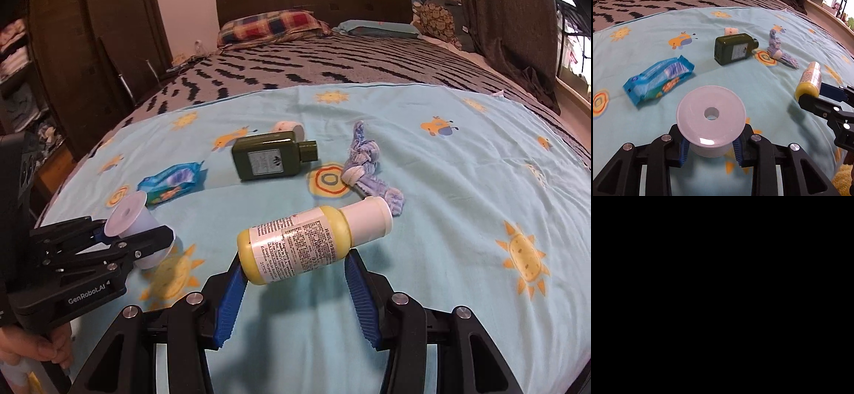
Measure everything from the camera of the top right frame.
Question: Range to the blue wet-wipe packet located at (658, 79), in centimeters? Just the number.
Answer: 15.6

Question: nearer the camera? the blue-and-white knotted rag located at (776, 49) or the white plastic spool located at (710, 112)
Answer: white plastic spool

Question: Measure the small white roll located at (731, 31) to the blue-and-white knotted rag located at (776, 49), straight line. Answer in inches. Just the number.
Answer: 3.7

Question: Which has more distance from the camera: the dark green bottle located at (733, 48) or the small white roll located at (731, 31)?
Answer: small white roll

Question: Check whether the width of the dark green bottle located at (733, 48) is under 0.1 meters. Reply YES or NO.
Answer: YES

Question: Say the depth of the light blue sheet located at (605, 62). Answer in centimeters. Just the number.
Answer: 19.3

